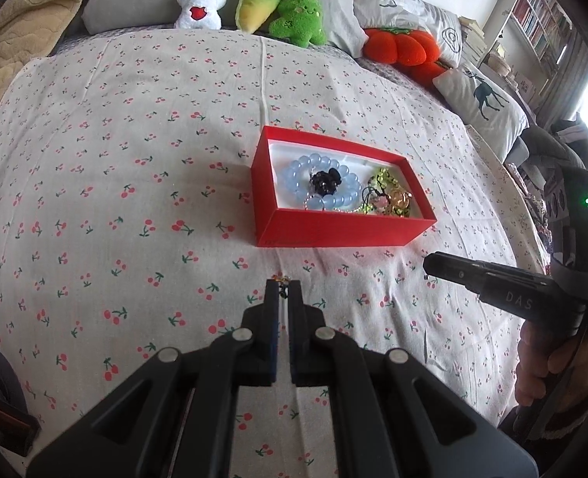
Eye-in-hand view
Estimate the distance from the camera to point (207, 61).

27.9 cm

What's the z-distance of point (155, 248) from the camera?

15.8 cm

Which is the more faraway one, point (136, 194) or point (320, 26)?

point (320, 26)

What distance separates point (354, 361) from the camera?

6.5 cm

